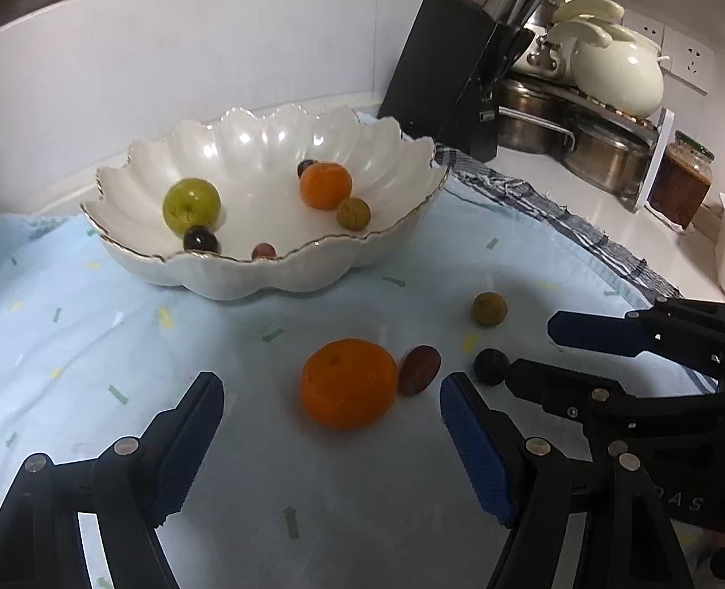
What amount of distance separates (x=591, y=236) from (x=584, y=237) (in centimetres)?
1.5

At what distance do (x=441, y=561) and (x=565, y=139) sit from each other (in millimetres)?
586

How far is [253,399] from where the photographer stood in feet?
0.559

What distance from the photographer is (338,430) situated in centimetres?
16.3

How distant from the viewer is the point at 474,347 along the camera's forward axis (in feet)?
0.672

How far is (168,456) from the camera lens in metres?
0.067

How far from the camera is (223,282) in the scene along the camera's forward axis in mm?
165

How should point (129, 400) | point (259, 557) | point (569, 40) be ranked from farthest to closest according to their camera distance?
point (569, 40)
point (129, 400)
point (259, 557)

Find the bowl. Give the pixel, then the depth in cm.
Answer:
[274, 268], 16.5 cm

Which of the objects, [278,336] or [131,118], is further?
[131,118]

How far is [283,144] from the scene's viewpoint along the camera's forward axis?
0.345 metres

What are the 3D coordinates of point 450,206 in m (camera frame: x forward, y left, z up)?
(0.322, -0.085, 0.084)

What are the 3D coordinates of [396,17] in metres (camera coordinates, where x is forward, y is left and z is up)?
(0.411, -0.063, 0.424)

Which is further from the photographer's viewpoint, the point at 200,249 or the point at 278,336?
the point at 200,249

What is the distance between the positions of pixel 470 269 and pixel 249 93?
0.321 m

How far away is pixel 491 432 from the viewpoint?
83 mm

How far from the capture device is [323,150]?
34.3 centimetres

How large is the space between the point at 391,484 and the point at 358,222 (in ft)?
0.620
